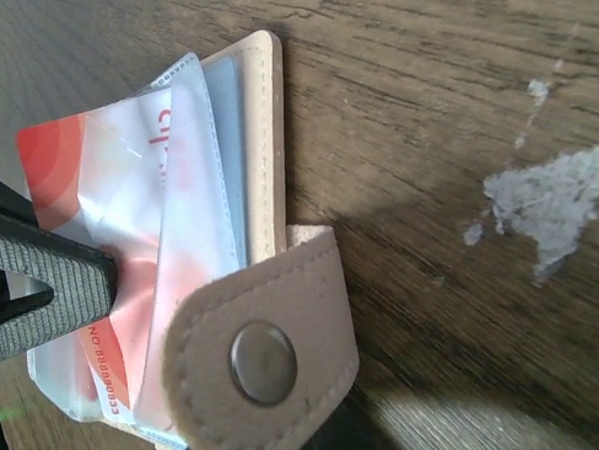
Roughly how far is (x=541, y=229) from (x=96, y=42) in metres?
0.160

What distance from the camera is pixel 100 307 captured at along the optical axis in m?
0.121

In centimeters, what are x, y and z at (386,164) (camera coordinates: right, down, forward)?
(1.5, -1.1, 8.4)

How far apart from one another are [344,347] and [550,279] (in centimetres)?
3.1

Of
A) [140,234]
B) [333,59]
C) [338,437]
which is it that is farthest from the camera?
[140,234]

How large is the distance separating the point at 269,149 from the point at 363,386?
0.159 ft

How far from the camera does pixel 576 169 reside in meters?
0.064

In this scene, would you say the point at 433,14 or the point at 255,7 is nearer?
the point at 433,14

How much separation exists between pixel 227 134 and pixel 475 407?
68 millimetres

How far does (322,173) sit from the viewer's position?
0.309ft

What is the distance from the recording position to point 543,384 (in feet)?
0.223

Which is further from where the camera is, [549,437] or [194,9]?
[194,9]

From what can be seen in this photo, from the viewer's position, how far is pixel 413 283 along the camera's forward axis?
0.081m

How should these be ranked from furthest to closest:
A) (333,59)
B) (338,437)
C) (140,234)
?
1. (140,234)
2. (333,59)
3. (338,437)

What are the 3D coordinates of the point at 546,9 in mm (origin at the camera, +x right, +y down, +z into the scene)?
(33, -29, 65)

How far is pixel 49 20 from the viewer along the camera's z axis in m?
0.199

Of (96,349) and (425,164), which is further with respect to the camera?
(96,349)

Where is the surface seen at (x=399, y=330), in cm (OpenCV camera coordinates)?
(1.7, 1.8, 8.4)

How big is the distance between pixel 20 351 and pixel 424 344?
0.104 meters

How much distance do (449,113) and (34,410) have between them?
0.245m

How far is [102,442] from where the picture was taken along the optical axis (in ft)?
0.572

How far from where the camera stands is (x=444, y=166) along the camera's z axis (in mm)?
76

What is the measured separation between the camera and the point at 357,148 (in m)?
0.088
